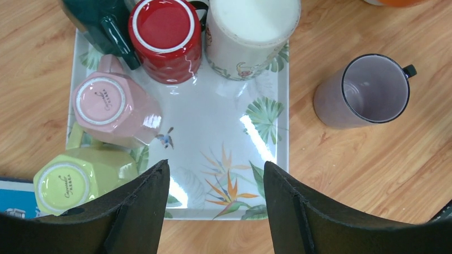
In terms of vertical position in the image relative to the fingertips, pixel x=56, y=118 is further up.
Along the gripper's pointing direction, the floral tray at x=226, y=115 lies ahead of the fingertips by 171 mm.
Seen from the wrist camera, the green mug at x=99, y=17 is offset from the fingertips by 132 mm left.
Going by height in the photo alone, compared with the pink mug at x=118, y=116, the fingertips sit lower.
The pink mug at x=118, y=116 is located 134 mm from the end effector's fingertips.
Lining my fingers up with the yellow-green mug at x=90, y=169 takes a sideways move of 122 mm left.
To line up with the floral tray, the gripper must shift right.
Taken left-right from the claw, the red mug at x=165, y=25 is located 59 mm left.
